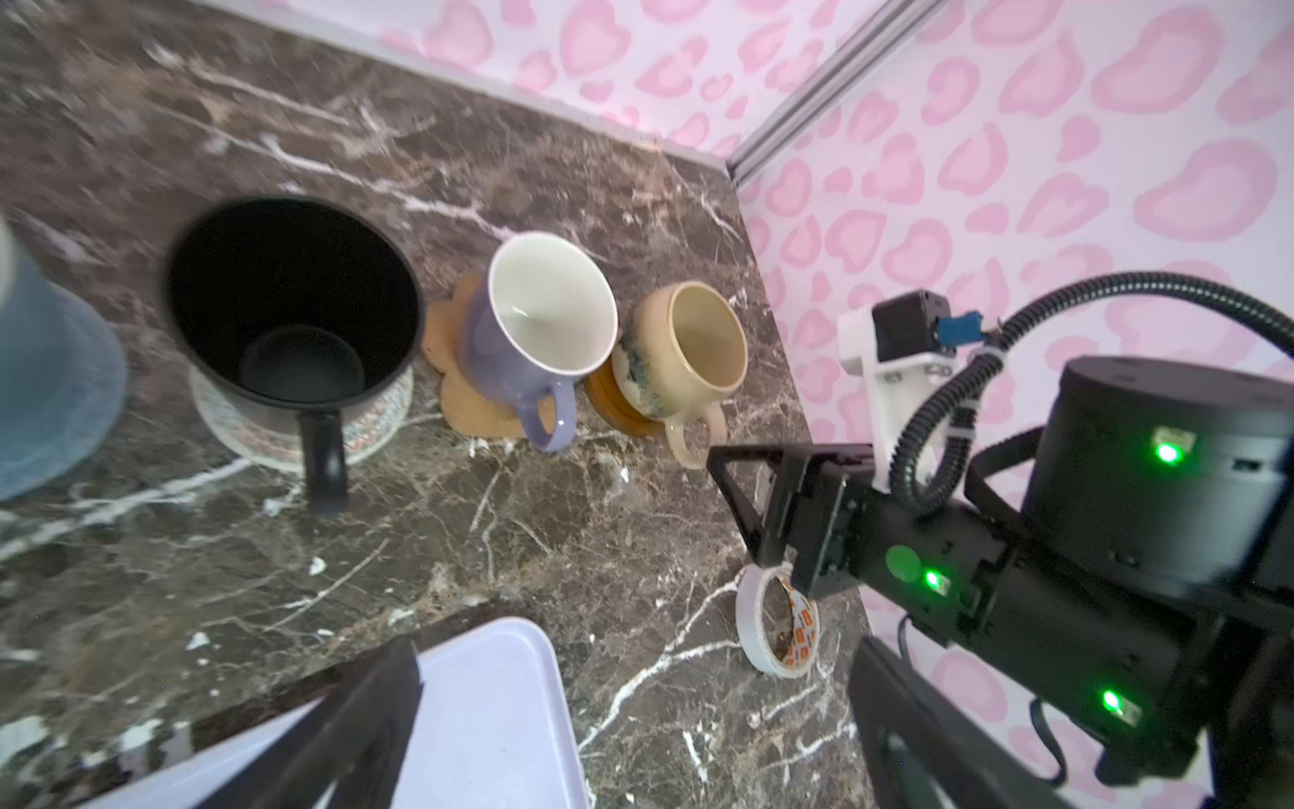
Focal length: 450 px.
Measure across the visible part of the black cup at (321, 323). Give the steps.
Physical size ≈ 8.9 cm
Edge pixels: (228, 398), (404, 258)
Size in pixels = √((404 − 228)² + (398 − 258)²) = 225 px
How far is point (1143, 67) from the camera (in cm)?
38.1
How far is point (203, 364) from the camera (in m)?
0.16
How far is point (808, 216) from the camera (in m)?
0.62
